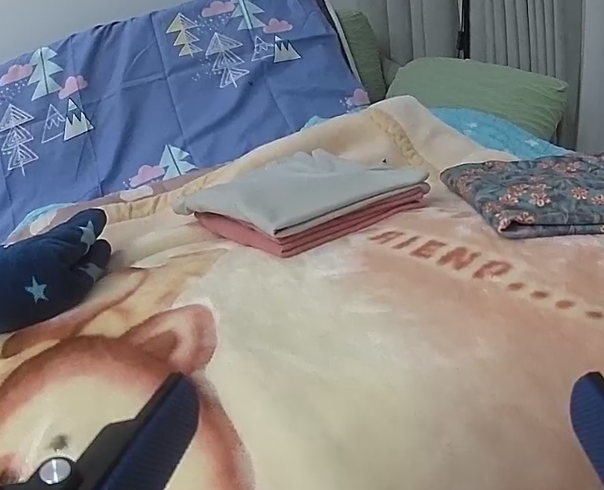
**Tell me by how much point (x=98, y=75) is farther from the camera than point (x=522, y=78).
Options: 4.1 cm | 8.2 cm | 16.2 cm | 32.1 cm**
16.2 cm

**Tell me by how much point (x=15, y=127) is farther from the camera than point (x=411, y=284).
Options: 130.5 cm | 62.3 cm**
62.3 cm

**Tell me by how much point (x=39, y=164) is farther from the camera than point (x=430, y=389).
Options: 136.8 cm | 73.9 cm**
73.9 cm

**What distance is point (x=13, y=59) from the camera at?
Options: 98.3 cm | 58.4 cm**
98.3 cm

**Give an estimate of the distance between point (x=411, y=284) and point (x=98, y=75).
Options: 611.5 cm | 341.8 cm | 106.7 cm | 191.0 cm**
106.7 cm

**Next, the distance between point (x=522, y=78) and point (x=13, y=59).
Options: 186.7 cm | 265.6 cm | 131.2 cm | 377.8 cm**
131.2 cm

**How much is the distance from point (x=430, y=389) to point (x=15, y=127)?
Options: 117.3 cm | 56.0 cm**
117.3 cm

